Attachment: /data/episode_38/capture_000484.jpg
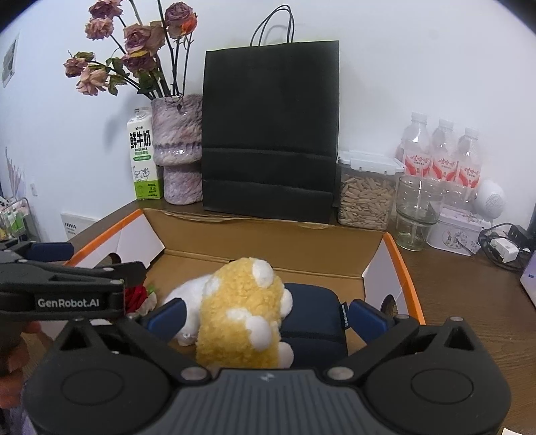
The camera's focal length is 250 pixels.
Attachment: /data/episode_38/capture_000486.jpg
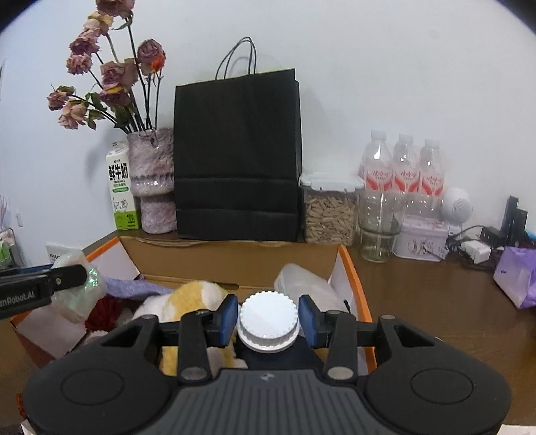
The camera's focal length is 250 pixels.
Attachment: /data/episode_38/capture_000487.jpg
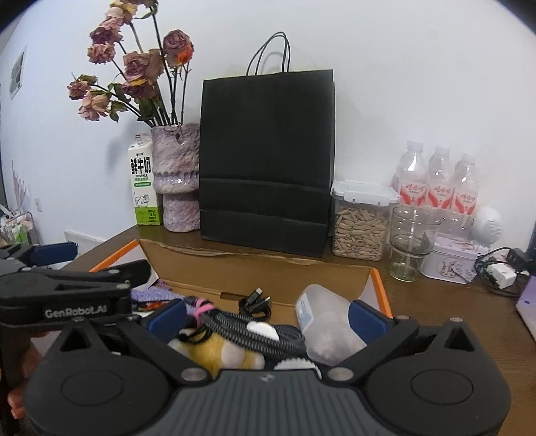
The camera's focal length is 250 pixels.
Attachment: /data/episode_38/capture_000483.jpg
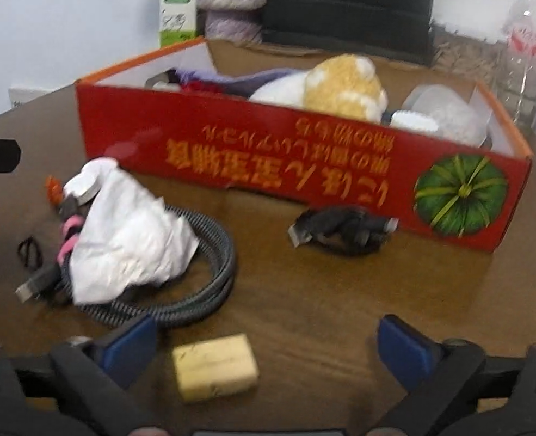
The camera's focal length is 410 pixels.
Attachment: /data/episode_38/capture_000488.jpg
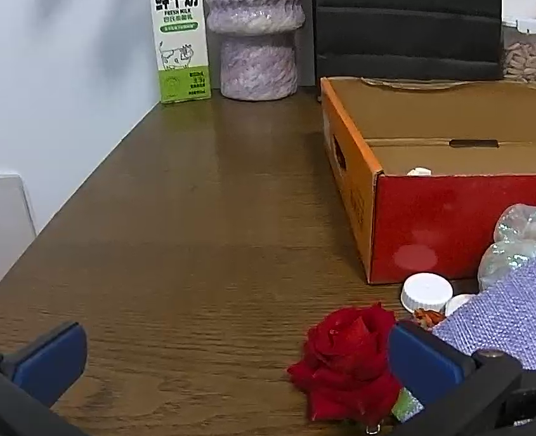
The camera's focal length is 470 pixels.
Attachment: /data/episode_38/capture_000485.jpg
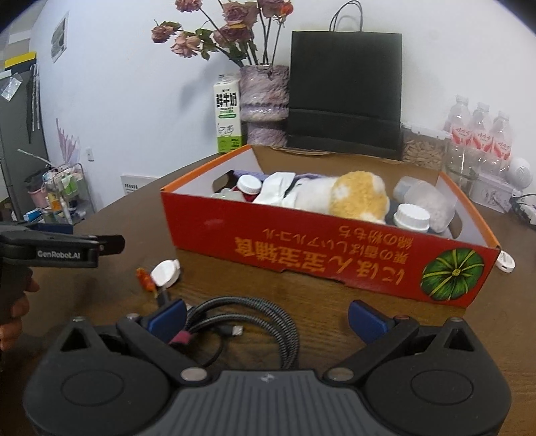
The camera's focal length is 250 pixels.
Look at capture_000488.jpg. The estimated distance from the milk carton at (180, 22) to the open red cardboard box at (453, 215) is 49.1 cm.
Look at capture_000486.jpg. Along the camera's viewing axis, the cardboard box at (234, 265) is 32.5 cm out.
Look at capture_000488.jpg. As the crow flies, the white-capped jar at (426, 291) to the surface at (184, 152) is 30.8 cm.
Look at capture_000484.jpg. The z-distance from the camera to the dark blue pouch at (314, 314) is 20.1 cm.
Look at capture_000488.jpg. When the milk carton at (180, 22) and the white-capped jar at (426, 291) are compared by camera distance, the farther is the milk carton.
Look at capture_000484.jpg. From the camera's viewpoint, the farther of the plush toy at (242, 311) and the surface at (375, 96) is the surface at (375, 96).
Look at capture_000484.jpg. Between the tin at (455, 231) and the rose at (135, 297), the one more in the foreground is the rose.
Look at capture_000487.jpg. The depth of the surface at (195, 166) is 48.7 cm.
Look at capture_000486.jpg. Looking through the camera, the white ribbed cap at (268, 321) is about 12.8 cm away.
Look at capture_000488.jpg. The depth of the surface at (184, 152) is 47.9 cm.
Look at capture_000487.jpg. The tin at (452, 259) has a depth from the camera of 34.4 cm.
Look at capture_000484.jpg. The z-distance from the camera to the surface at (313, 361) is 16.2 cm.
